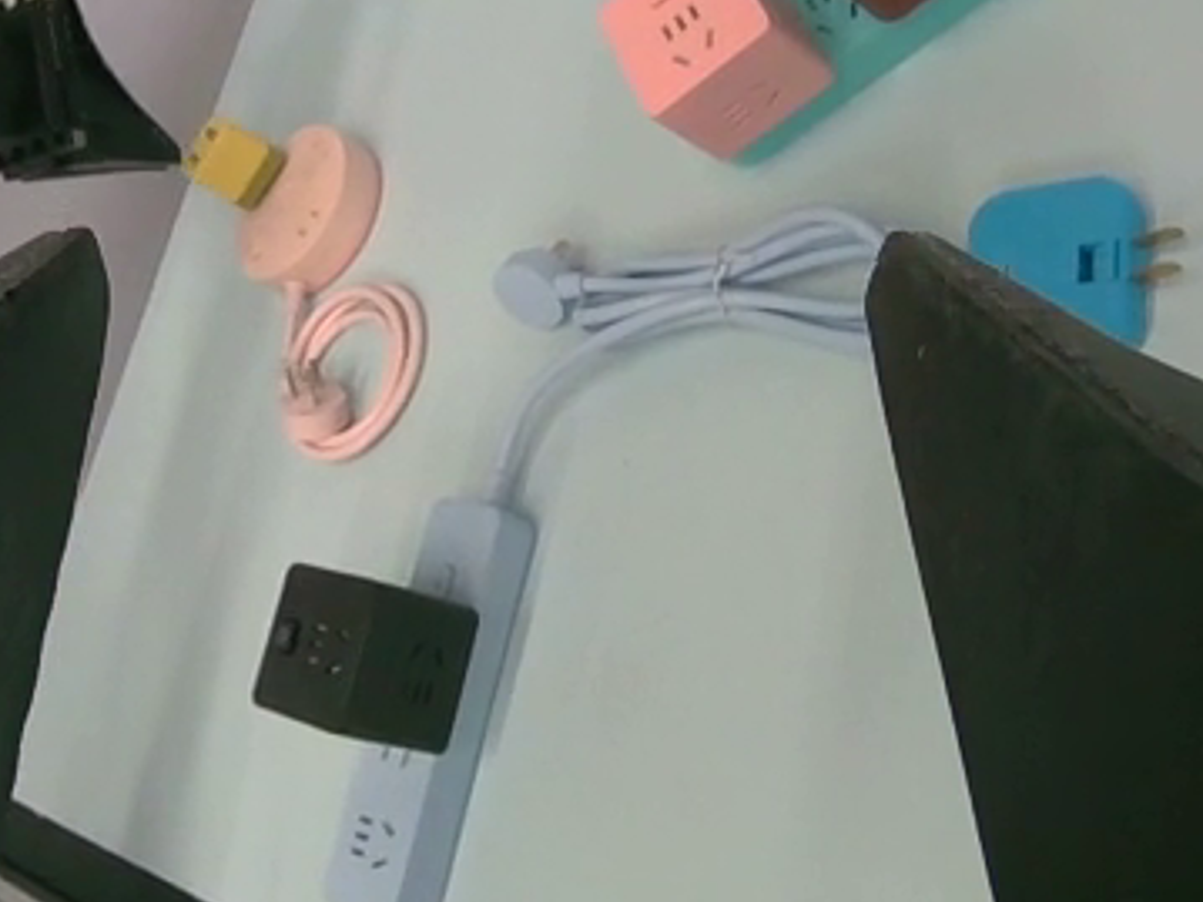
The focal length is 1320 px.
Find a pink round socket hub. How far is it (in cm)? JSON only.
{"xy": [309, 226], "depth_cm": 73.2}
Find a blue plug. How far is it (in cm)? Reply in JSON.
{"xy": [1077, 233], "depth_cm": 41.7}
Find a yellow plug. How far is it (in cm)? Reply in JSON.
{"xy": [236, 165], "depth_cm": 77.4}
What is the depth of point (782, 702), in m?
0.437
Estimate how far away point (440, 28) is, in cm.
76.4
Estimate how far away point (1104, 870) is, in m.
0.094
